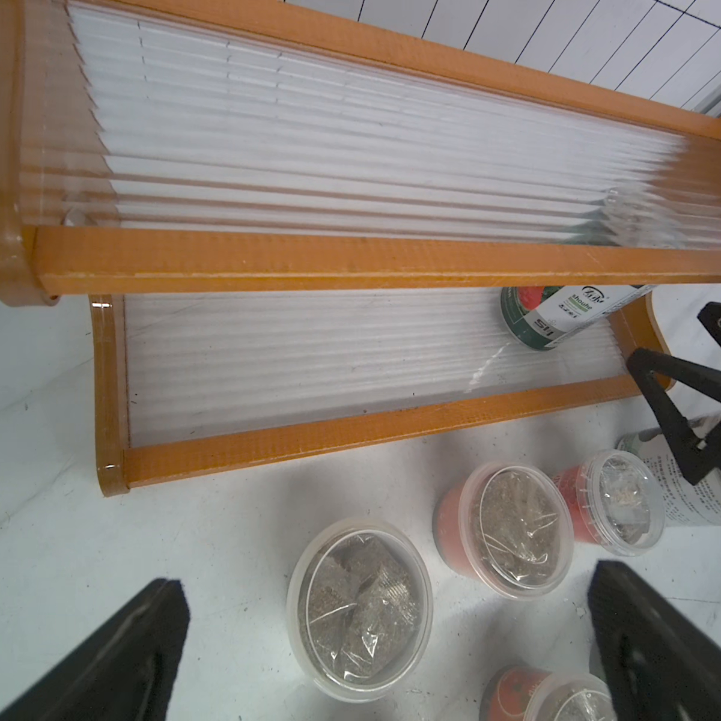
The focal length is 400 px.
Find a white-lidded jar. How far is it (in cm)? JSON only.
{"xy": [354, 532], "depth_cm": 22.6}
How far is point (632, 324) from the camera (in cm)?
42.6
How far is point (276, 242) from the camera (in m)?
0.14
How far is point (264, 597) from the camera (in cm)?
24.9
